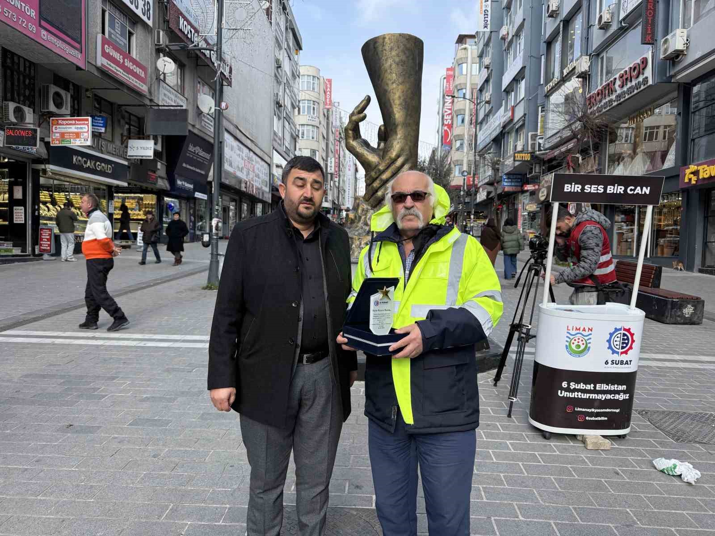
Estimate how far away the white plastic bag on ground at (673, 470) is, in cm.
356.1
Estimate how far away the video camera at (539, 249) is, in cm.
502.7
